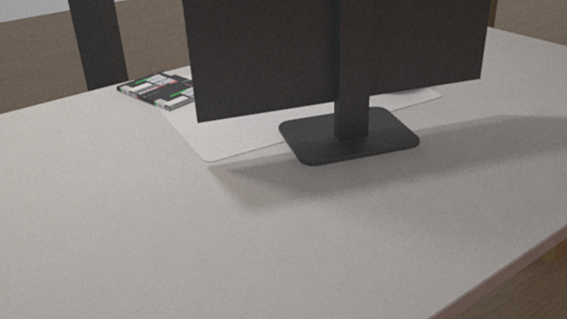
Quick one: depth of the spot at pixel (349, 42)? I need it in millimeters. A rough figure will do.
898

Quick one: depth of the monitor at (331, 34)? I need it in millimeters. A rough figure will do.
912

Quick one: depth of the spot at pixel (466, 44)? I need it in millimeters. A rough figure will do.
994

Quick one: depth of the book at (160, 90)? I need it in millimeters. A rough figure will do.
1219

